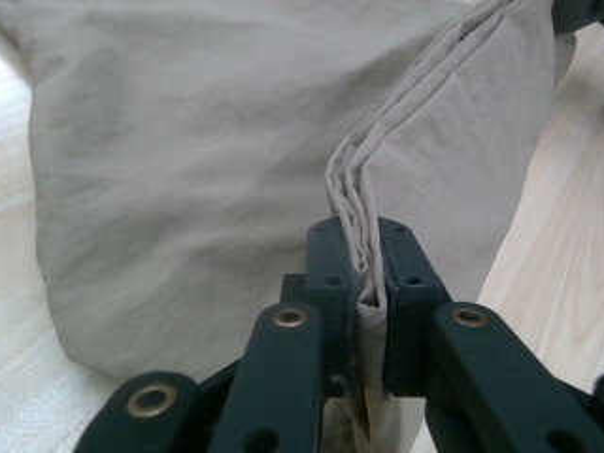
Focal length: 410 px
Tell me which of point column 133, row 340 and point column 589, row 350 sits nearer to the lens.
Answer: Point column 133, row 340 is the nearer one.
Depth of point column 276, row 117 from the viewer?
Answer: Roughly 18.7 centimetres.
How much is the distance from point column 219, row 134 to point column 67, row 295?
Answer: It comes to 9.0 centimetres.
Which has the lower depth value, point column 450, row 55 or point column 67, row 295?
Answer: It looks like point column 67, row 295 is nearer.
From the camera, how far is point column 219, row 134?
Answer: I'd say 17.7 centimetres.
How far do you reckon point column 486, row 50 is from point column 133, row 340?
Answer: Just about 17.7 centimetres.
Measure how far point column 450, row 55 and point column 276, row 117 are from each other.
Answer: About 7.8 centimetres.
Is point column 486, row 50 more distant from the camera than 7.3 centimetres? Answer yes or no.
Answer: Yes
